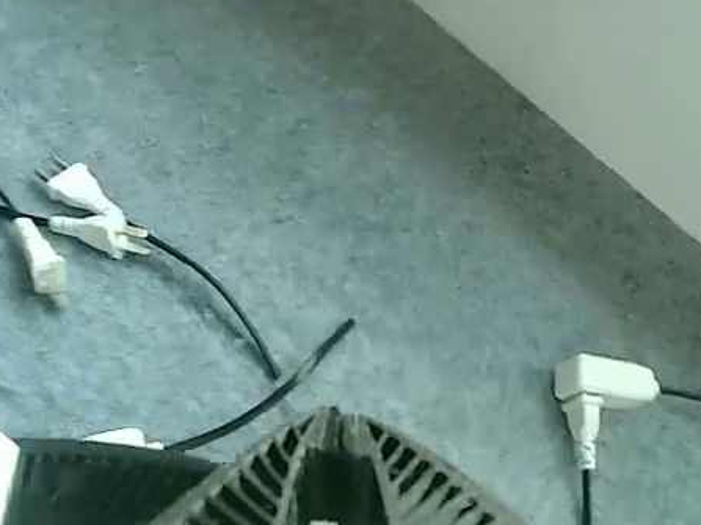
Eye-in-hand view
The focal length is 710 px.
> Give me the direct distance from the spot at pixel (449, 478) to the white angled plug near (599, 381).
281 millimeters.
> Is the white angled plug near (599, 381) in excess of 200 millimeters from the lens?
Yes.
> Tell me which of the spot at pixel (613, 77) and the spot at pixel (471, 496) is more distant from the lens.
The spot at pixel (613, 77).
